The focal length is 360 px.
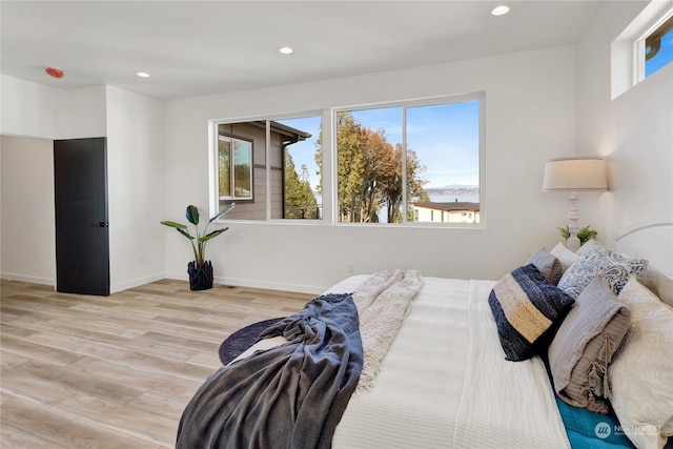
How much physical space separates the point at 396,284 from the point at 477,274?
1.75m

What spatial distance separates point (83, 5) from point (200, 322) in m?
2.83

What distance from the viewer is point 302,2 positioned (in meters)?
2.68

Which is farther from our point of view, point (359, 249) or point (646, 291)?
point (359, 249)

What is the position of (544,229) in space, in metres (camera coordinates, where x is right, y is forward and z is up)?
(2.12, 3.63, -0.05)

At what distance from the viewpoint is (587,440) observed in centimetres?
105

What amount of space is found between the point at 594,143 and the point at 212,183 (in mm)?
4545

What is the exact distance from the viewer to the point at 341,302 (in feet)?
7.00

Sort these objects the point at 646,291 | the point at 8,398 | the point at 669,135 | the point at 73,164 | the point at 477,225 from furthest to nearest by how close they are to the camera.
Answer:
the point at 73,164
the point at 477,225
the point at 8,398
the point at 669,135
the point at 646,291

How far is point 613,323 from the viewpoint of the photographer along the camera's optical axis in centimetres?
120

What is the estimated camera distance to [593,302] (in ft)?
4.42

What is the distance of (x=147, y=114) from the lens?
201 inches

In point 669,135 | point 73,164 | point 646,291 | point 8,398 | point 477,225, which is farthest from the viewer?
point 73,164

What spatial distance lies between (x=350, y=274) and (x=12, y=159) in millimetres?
5369

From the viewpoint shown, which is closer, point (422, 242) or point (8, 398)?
point (8, 398)

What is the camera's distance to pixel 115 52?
11.6 feet

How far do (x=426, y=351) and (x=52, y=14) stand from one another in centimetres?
369

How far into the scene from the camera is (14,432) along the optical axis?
1.89m

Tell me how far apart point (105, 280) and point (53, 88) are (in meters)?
2.60

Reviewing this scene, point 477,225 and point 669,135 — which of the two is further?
point 477,225

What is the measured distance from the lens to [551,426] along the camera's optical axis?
1.07 meters

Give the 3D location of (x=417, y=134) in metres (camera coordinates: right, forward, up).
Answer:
(0.96, 4.20, 1.06)

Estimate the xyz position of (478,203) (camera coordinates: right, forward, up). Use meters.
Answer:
(1.59, 3.98, 0.23)
